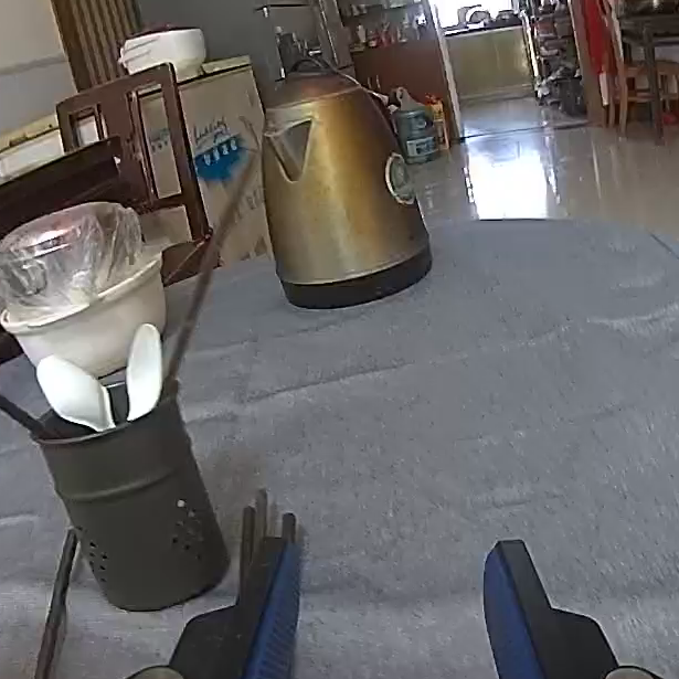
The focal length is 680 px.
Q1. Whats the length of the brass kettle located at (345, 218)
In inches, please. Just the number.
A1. 8.5

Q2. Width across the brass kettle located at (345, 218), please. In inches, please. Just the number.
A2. 5.4

